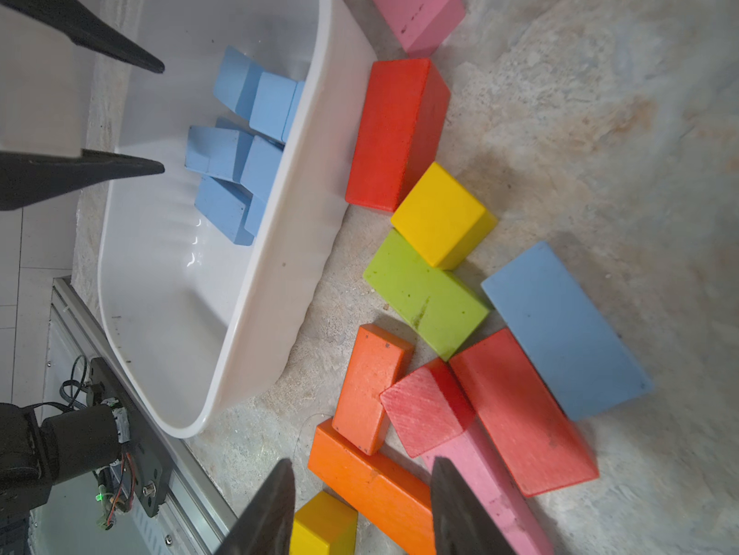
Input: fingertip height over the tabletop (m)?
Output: 0.078
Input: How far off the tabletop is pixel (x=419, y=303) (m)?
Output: 0.015
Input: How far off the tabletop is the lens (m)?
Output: 0.157
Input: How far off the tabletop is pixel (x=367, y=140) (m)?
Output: 0.030
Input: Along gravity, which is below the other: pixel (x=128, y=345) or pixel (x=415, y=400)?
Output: pixel (x=415, y=400)
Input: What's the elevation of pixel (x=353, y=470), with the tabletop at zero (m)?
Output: 0.015
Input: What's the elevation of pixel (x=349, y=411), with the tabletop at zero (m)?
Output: 0.015
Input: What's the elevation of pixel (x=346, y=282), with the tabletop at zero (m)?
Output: 0.000
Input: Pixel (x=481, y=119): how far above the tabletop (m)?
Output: 0.000
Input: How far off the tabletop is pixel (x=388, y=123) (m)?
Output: 0.030
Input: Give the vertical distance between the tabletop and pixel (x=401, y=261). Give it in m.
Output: 0.016
